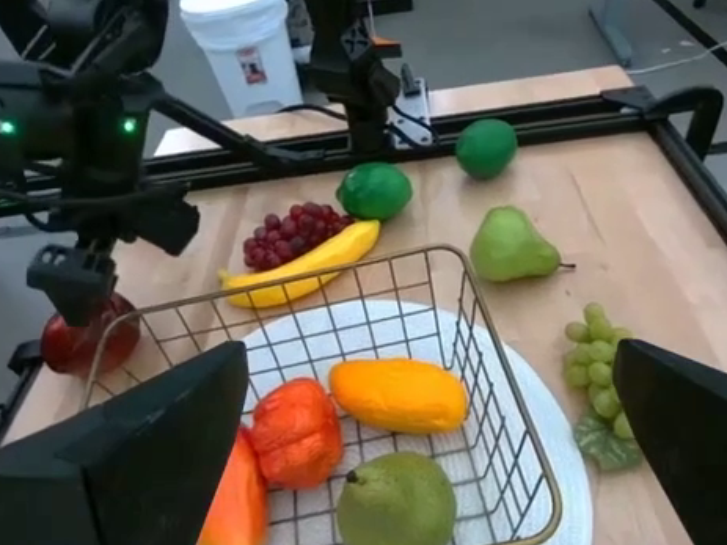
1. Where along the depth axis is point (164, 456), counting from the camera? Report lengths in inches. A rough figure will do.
Maybe 3 inches.
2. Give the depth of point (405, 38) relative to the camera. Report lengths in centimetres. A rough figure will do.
Roughly 302 centimetres.
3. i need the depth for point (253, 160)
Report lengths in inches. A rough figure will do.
Maybe 27 inches.
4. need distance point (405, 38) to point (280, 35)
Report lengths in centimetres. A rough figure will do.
104 centimetres or so.
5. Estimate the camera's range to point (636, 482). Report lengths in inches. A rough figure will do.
Roughly 14 inches.
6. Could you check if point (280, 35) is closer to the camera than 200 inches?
yes
